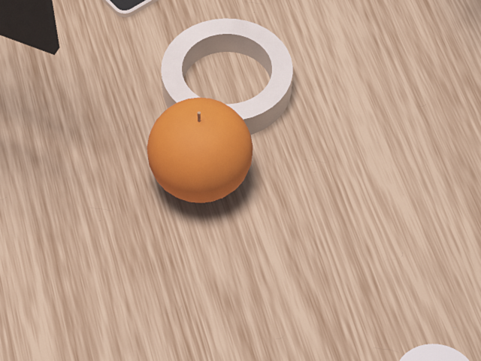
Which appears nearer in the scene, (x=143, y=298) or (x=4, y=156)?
(x=143, y=298)

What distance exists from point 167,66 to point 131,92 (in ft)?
0.134

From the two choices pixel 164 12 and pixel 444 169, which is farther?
pixel 164 12

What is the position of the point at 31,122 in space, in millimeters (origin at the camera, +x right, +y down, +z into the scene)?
(-175, -48, 1120)

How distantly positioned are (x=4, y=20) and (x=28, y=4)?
3.7 centimetres

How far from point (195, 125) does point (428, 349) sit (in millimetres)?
242

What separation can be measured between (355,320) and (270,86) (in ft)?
0.710

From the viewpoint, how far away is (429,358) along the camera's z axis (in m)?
0.978

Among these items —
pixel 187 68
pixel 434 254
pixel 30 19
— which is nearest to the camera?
pixel 30 19

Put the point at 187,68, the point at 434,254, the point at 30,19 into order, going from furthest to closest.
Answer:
1. the point at 187,68
2. the point at 434,254
3. the point at 30,19

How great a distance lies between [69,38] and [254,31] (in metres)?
0.164

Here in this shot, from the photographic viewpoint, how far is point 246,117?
3.591ft

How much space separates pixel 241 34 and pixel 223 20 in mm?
22

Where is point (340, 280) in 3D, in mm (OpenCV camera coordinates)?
(78, 77, 1036)

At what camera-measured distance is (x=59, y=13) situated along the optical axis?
1189 millimetres

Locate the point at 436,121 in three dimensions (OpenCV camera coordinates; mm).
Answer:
(164, -50, 1124)

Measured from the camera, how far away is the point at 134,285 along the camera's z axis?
1.032 meters

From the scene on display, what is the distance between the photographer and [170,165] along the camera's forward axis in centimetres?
102.5

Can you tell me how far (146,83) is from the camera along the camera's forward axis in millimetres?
1144

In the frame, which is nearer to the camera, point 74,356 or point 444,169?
point 74,356

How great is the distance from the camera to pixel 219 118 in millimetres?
1030

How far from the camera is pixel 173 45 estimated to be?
1.137m

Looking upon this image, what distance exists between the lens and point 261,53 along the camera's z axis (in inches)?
45.09
